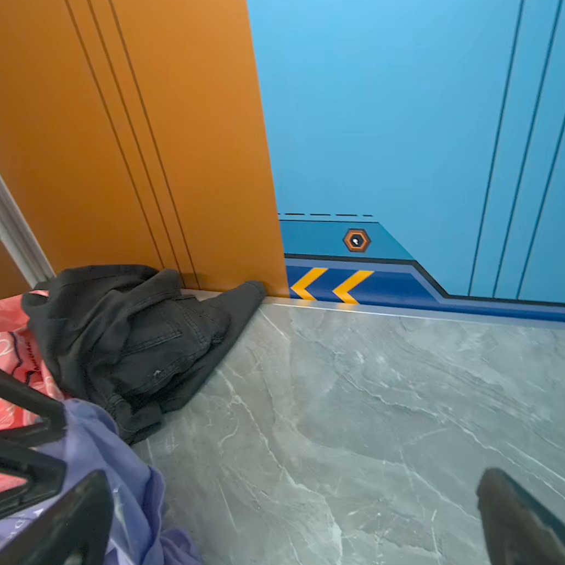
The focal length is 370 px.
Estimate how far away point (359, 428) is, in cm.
48.1
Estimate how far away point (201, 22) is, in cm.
50.3
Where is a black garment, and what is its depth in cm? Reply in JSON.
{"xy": [133, 343], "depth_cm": 51.3}
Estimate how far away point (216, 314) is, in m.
0.638
